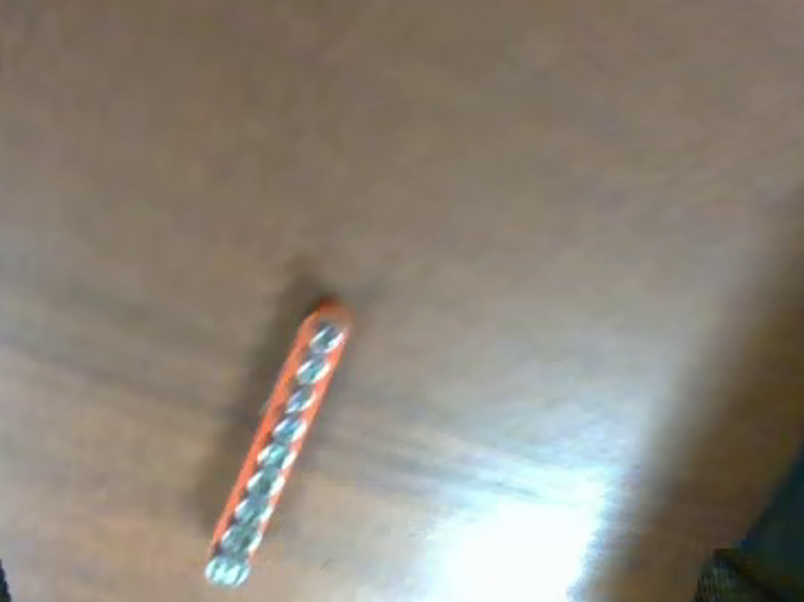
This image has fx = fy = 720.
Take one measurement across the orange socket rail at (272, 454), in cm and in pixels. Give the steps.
Real span ≈ 12.3 cm
Edges: (216, 585), (337, 303)
Apparent span = sqrt((337 - 216)^2 + (585 - 303)^2) = 307 px
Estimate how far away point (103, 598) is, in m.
0.314
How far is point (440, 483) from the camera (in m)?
0.301
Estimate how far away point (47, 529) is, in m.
0.298
